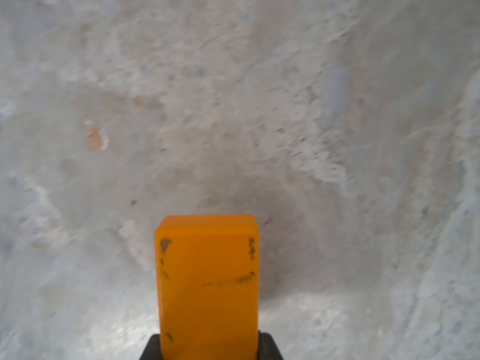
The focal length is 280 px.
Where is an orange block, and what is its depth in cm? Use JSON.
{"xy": [206, 247], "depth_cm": 7.7}
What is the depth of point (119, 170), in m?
0.110
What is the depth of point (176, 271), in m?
0.079
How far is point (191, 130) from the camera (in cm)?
10.5
